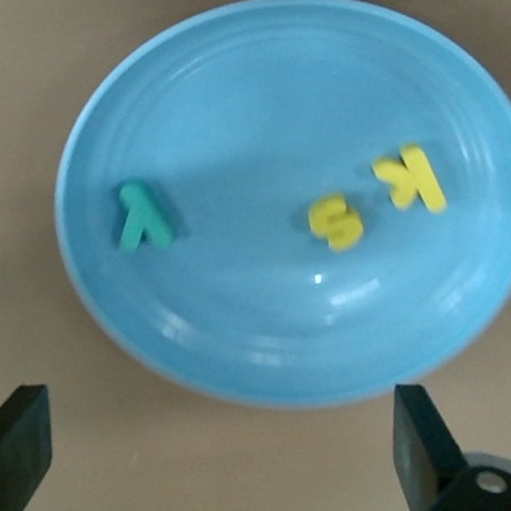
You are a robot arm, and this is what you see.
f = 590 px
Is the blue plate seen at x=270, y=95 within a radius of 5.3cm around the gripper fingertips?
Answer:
no
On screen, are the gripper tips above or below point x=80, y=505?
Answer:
above
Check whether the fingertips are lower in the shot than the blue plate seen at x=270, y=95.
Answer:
yes
